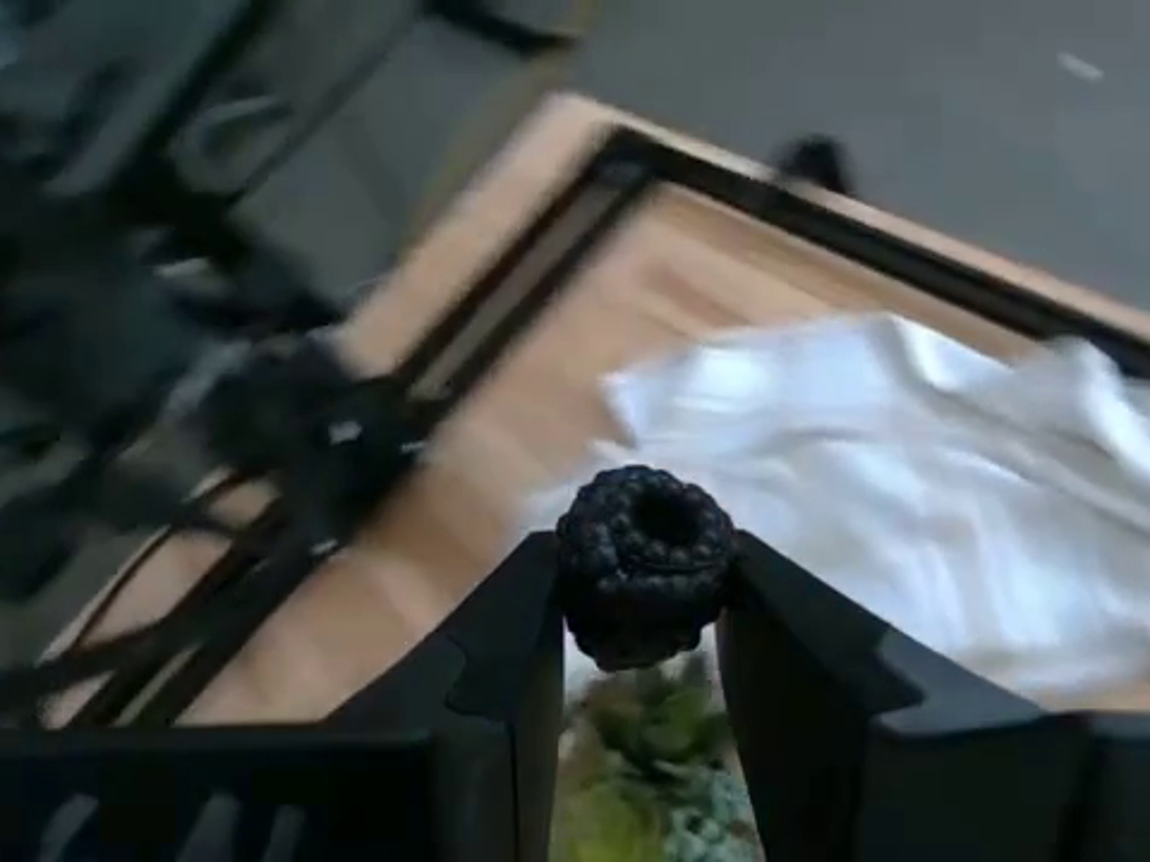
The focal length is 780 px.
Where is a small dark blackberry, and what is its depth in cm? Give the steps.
Pixel: (645, 530)
Edge pixels: (643, 467), (651, 664)
Span in the image = √((651 − 643)² + (664 − 467)²) = 197 px
Actual span ≈ 2.5 cm
Distance = focal length × actual span ÷ span in the image = 780 × 2.5 ÷ 197 = 9.9 cm
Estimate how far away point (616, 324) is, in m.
0.625
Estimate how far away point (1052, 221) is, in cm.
143.8
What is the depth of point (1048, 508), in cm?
41.2
